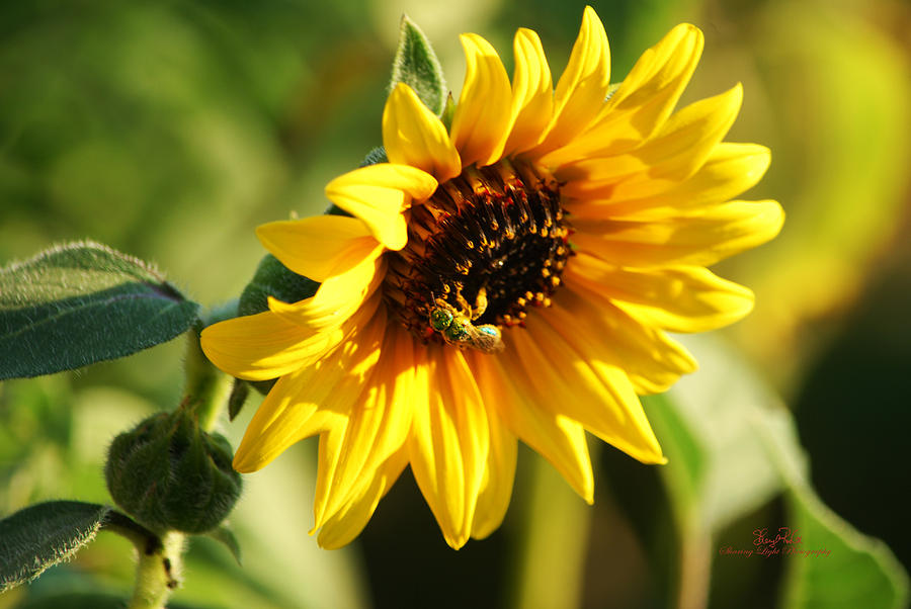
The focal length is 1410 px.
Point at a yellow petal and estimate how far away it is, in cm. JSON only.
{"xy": [682, 236], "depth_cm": 19.3}
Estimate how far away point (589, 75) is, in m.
0.181
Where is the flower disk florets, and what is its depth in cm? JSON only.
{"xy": [481, 248], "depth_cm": 20.4}
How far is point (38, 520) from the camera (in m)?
0.183
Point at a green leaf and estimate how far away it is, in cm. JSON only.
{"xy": [418, 67], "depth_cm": 18.4}
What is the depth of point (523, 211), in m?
0.203
